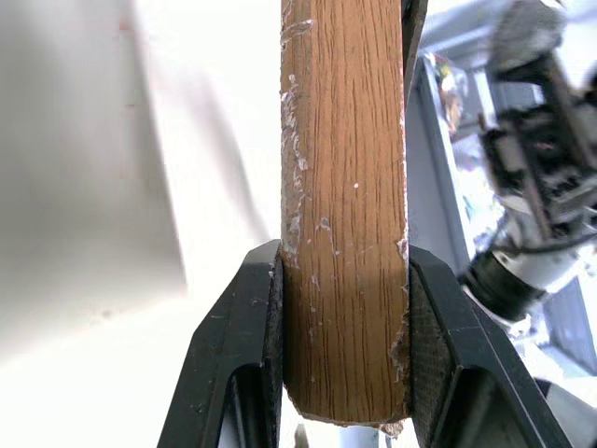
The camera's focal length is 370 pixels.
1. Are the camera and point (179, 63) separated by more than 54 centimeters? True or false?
False.
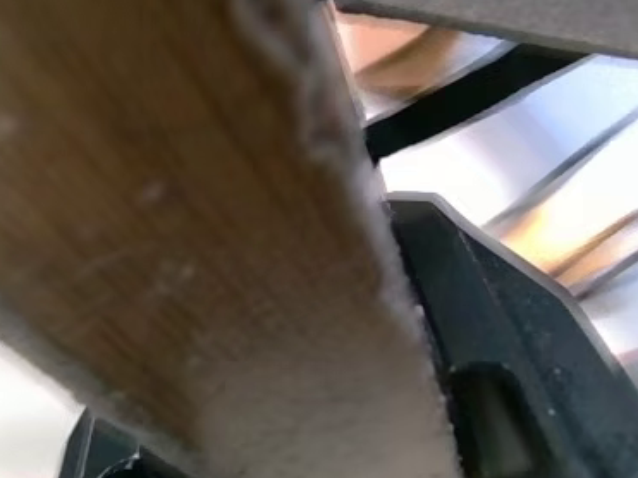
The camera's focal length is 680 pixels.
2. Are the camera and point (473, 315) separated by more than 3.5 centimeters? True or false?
True.
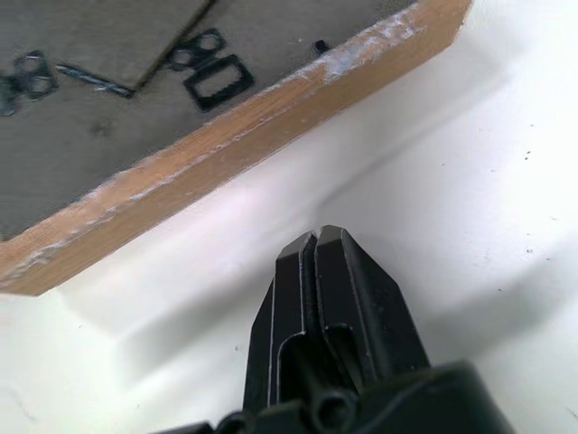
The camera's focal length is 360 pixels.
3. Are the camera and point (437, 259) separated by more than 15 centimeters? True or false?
False.
